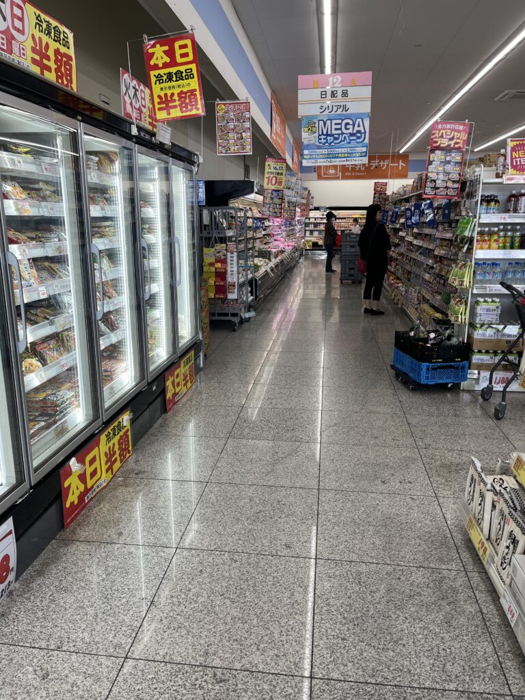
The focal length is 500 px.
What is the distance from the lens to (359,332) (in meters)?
7.78

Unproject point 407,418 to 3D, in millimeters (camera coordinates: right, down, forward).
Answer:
(1284, 607, 4418)

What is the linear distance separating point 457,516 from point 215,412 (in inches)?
89.3

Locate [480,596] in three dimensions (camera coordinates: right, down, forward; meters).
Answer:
(1.00, 1.14, 2.31)

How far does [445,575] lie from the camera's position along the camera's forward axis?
2443mm

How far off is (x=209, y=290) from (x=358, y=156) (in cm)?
303

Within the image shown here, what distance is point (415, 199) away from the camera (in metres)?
8.99

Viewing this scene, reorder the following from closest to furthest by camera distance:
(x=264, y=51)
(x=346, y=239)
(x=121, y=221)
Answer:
1. (x=121, y=221)
2. (x=264, y=51)
3. (x=346, y=239)

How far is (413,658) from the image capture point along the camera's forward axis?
1.98 meters

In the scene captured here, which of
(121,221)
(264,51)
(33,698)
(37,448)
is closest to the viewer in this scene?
(33,698)

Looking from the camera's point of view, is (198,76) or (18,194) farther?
(198,76)

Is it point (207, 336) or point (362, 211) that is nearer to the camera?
point (207, 336)

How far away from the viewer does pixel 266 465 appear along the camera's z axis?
11.7 feet

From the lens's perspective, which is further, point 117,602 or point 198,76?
point 198,76

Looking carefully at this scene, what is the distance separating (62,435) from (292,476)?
1508 millimetres

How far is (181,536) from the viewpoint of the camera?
9.01 feet

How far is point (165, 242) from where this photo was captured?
14.6ft

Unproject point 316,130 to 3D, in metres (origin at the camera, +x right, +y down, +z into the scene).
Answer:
(0.79, -3.23, 7.37)

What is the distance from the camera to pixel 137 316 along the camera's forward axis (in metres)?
3.79

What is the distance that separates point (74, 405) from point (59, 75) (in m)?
1.92

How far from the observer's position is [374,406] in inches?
185

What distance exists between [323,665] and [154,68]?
445 centimetres

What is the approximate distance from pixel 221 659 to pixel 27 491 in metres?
1.18
